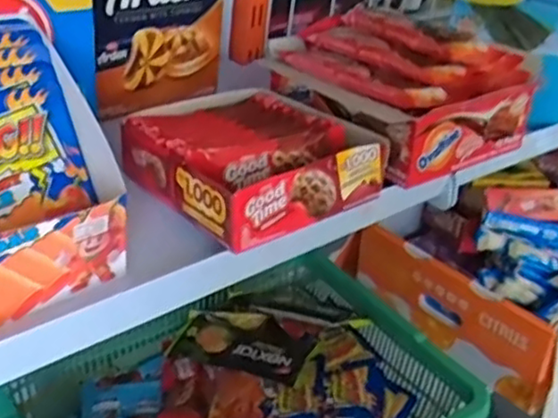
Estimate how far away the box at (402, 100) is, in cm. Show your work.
Edge pixels: (267, 60), (524, 137)
Physical size ≈ 22.6 cm
Size in the image = √((524 − 267)² + (137 − 60)²) = 268 px
Focal length ≈ 690 px
Depth = focal length × physical size ÷ size in the image = 690 × 22.6 ÷ 268 = 58.2 cm
